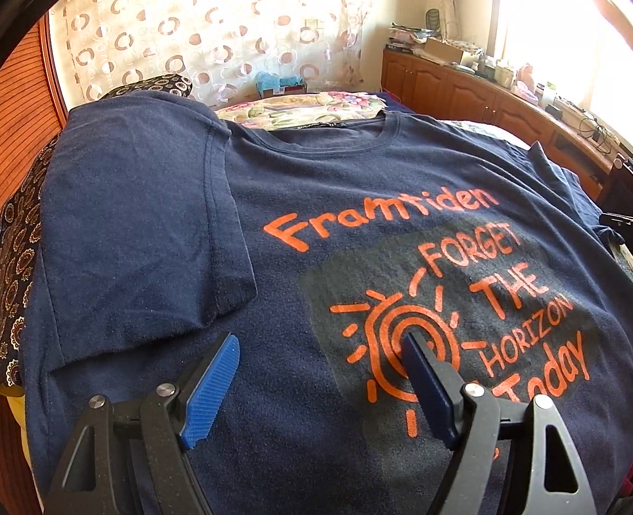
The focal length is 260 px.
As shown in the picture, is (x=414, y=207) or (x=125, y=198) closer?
(x=125, y=198)

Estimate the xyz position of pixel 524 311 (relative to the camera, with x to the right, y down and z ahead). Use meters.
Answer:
(0.128, 0.031, 0.123)

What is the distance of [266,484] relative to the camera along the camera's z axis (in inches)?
2.90

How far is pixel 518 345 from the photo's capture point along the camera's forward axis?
4.36 inches

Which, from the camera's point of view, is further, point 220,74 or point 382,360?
point 220,74

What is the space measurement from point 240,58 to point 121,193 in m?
1.879

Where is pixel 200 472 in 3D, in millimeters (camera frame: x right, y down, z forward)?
(-48, 86, 73)

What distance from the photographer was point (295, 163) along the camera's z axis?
21.2 cm

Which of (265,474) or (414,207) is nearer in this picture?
(265,474)

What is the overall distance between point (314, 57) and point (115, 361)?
208.2cm

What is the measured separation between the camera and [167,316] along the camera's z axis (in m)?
0.105

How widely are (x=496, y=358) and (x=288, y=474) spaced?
0.115 meters

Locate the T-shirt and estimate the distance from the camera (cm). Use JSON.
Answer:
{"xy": [284, 206], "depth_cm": 17.8}

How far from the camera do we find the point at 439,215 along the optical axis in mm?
173

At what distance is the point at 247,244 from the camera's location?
15.1 centimetres

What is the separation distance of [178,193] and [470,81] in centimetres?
166.6

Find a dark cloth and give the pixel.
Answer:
(10, 292)

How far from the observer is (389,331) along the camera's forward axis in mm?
123

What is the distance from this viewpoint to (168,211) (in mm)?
131
